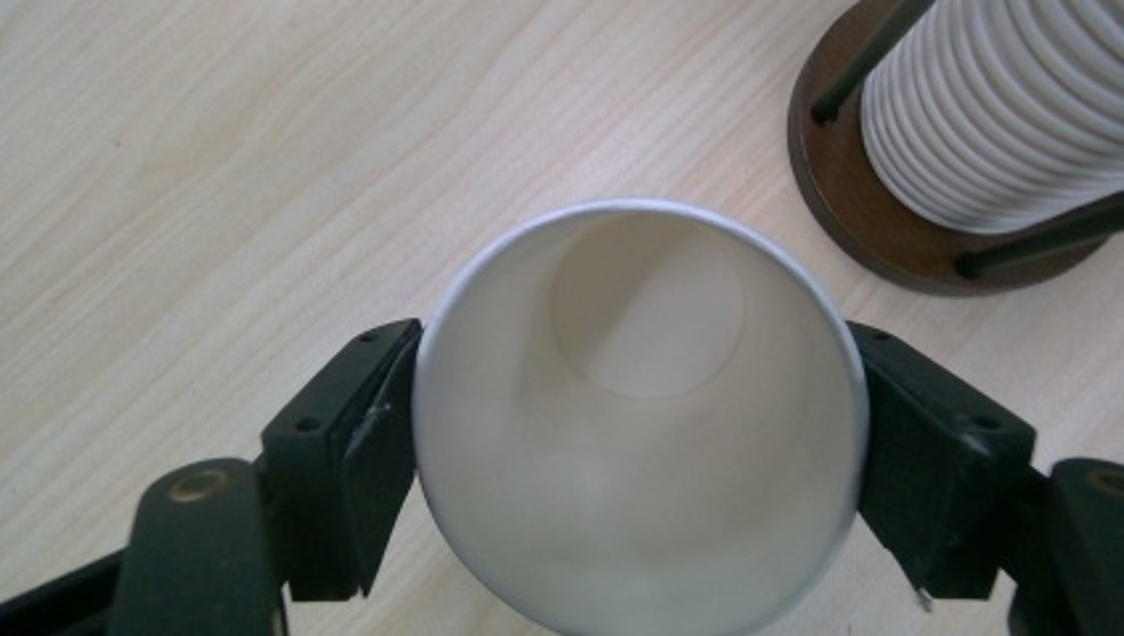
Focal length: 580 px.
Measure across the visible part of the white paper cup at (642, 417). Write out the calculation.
Actual size ≈ 6.2 cm
Edge pixels: (414, 417), (865, 417)
Apparent size = 865 - 414 = 451 px
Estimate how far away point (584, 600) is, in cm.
8.7
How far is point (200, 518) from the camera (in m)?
0.06
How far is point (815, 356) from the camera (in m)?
0.09
